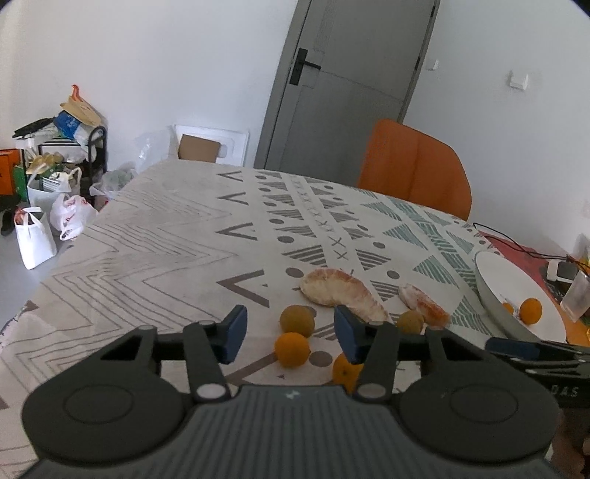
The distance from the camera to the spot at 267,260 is 10.5 inches.
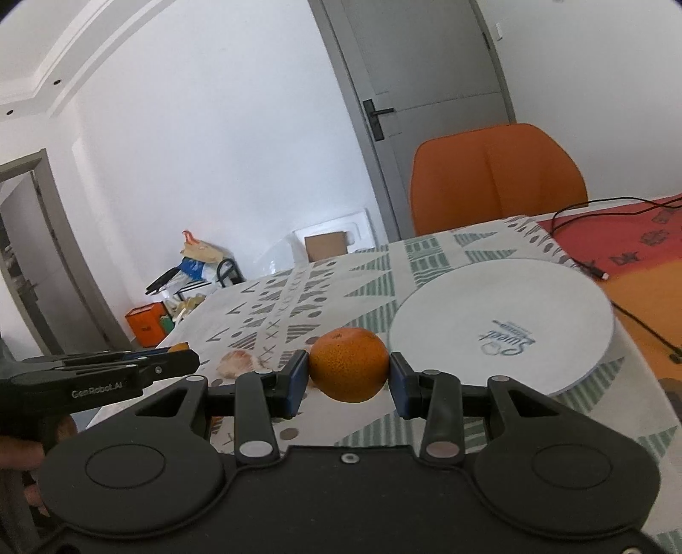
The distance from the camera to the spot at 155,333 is 88.2 inches.
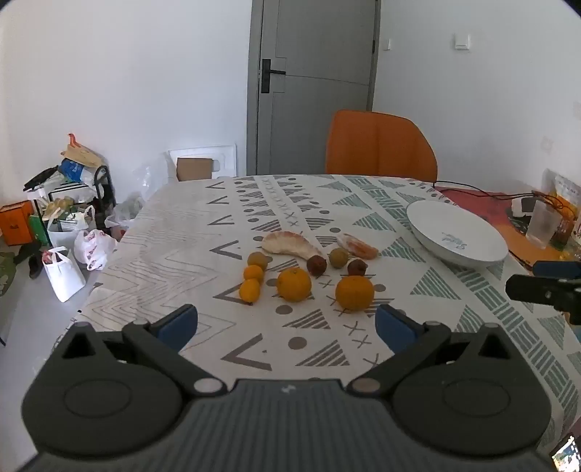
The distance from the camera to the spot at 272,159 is 71.2 inches.
